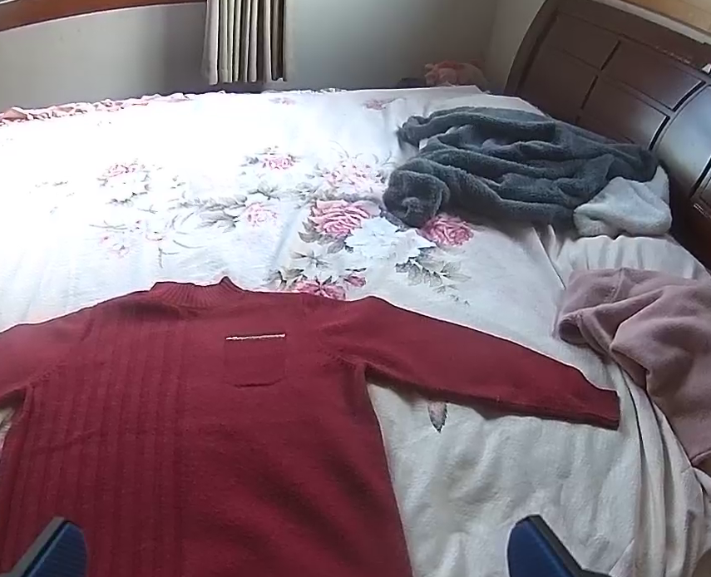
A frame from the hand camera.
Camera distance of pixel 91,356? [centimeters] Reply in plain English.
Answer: The camera is separated from pixel 91,356 by 64.3 cm.
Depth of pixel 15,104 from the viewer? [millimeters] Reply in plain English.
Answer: The z-distance from the camera to pixel 15,104 is 1808 mm.
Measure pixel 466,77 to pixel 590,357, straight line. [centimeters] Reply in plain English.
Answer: The distance of pixel 466,77 from pixel 590,357 is about 162.5 cm.
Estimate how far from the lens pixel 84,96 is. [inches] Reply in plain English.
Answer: The camera is separated from pixel 84,96 by 75.3 in.
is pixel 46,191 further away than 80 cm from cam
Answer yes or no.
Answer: yes
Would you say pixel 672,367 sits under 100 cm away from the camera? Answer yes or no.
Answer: yes
